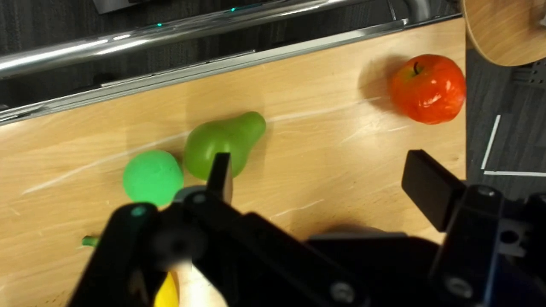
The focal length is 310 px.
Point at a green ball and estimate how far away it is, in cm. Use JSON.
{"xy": [152, 174], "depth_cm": 30.1}
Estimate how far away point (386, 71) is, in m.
0.38
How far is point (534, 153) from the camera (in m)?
1.42
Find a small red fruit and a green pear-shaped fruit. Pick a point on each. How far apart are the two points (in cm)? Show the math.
Small red fruit: pixel (427, 85), depth ≈ 32.6 cm
Green pear-shaped fruit: pixel (230, 135), depth ≈ 30.7 cm
Offset across the image ≈ 20.9 cm
Depth offset = 32.6 − 30.7 = 1.9 cm
Total distance = √(offset across the image² + depth offset²) = √(20.9² + 1.9²) = 21.0 cm
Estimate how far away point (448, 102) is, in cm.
32.5
